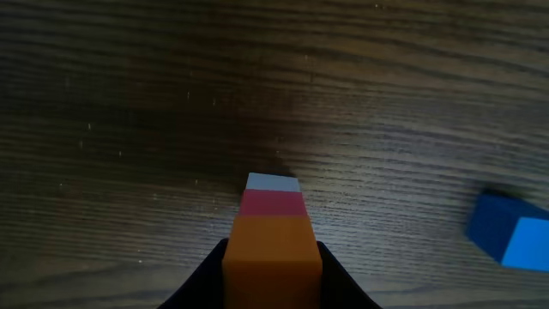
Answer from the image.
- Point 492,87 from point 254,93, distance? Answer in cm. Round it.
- ~12 centimetres
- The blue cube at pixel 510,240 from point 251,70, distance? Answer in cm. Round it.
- ~15 centimetres
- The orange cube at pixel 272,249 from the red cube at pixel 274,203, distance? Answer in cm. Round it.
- ~3 centimetres
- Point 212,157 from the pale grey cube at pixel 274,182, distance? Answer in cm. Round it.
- ~4 centimetres
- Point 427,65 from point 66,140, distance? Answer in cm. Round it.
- ~19 centimetres
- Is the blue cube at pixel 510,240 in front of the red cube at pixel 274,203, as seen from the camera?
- No
